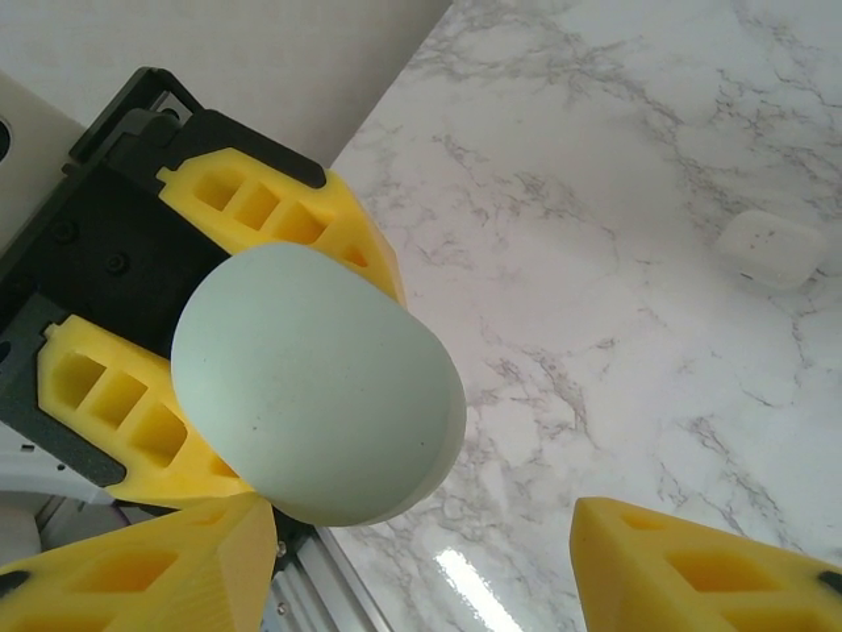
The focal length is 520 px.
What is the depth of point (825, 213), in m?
0.341
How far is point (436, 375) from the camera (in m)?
0.089
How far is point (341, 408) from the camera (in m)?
0.084
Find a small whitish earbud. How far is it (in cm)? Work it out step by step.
Position in the image: (775, 245)
Opposite edges: (758, 284), (782, 216)
Span in the image = sqrt((782 - 758)^2 + (284 - 216)^2) = 72 px
Physical span ≈ 4.7 cm
Distance from the camera = focal length * physical span / span in the image = 520 * 4.7 / 72 = 33.9 cm
